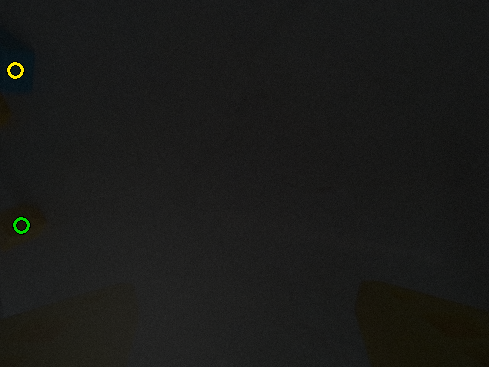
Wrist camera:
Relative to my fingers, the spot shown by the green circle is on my left.
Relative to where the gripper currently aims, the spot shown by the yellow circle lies 15.5 cm left and 5.3 cm up.
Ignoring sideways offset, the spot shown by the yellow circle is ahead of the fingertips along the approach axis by 14.6 cm.
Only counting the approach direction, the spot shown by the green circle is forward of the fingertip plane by 13.9 cm.
